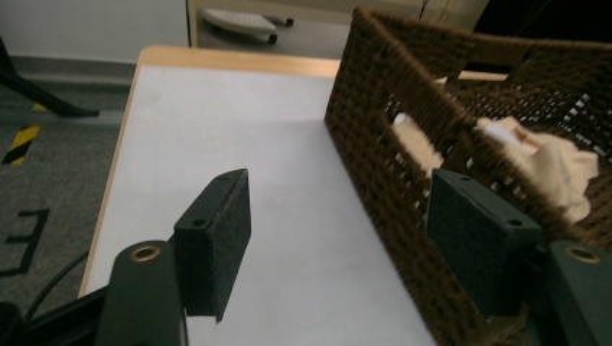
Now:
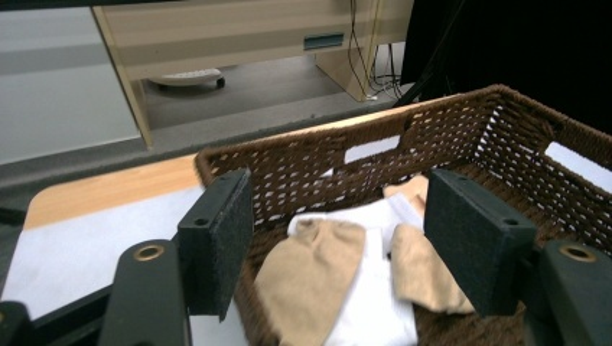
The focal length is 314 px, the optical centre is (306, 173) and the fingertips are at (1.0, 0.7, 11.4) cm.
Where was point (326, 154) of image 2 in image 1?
[450, 59]
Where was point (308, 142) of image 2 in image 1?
[444, 36]
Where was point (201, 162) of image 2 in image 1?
[366, 16]
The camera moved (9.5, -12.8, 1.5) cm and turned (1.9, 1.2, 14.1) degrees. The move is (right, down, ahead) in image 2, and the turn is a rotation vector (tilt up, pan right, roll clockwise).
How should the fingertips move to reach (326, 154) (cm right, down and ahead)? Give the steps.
Match in image 1: (450, 59)
Lens distortion: small
Corrected for the turn = (450, 59) rotated by (-1.9, -1.2, -14.1) degrees = (410, 41)
Disparity in y = 41 - 154 = -113 px
Pixels from centre = 41 - 173 = -132 px
Depth = (focal length * move down - pixels from centre * move ahead) / disparity = (314 * (-12.8) - (-132) * 1.5) / (-113) = (-4019.2 - (-198)) / (-113) = -3821.2 / (-113) = 33.8 cm
Right of the camera = (x - centre x) * depth / focal length = (326 - 306) * 33.8 / 314 = 2.2 cm
Down from the camera = (y - centre y) * depth / focal length = (154 - 173) * 33.8 / 314 = -2.0 cm
From the fingertips = (right, down, depth) - fingertips = (2.2, -2.0, 33.8) - (1.0, 0.7, 11.4) = (1.2, -2.7, 22.4) cm
Between the fingers? no
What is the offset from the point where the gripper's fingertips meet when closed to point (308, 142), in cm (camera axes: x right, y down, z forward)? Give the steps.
Match in image 1: (444, 36)
Lens distortion: small
Corrected for the turn = (444, 36) rotated by (-1.9, -1.2, -14.1) degrees = (399, 21)
Disparity in y = 21 - 142 = -121 px
Pixels from centre = 21 - 173 = -152 px
Depth = (focal length * move down - pixels from centre * move ahead) / disparity = (314 * (-12.8) - (-152) * 1.5) / (-121) = (-4019.2 - (-228)) / (-121) = -3791.2 / (-121) = 31.3 cm
Right of the camera = (x - centre x) * depth / focal length = (308 - 306) * 31.3 / 314 = 0.2 cm
Down from the camera = (y - centre y) * depth / focal length = (142 - 173) * 31.3 / 314 = -3.1 cm
From the fingertips = (right, down, depth) - fingertips = (0.2, -3.1, 31.3) - (1.0, 0.7, 11.4) = (-0.8, -3.8, 19.9) cm
Between the fingers? no
